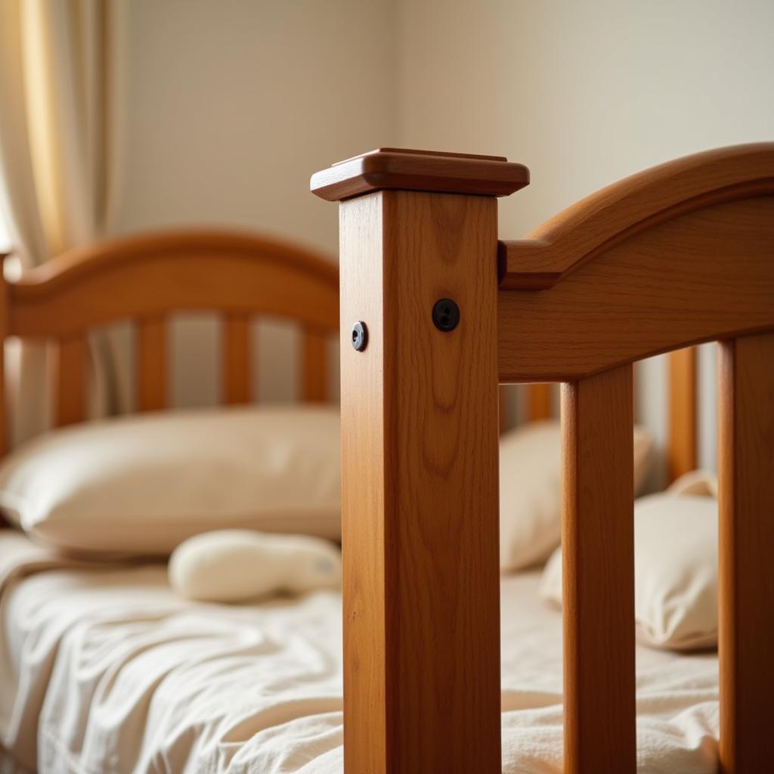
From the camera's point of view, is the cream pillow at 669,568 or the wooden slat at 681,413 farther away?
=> the wooden slat
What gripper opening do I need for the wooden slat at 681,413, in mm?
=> 37 millimetres
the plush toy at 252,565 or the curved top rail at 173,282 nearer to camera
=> the plush toy
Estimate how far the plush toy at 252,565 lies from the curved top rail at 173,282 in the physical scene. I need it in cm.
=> 73.3 centimetres
